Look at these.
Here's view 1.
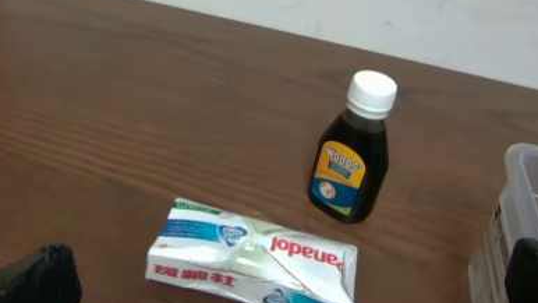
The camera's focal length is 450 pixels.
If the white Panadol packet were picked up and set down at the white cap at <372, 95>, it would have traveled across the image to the right.
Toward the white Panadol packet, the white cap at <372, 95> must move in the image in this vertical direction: down.
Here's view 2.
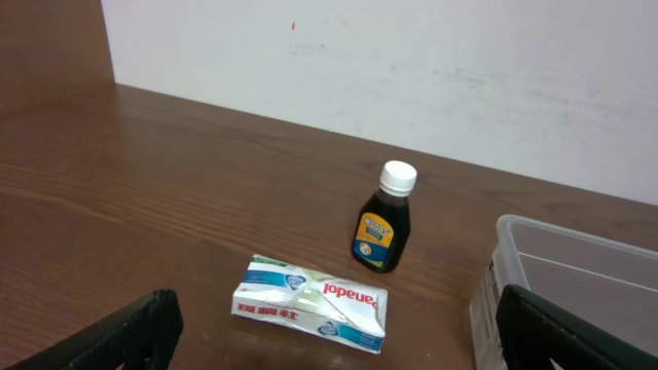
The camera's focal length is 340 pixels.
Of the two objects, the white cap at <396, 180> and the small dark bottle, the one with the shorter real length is the white cap.
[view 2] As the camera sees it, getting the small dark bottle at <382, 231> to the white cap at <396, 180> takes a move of 0.008 m right, 0.048 m up and 0.025 m back.
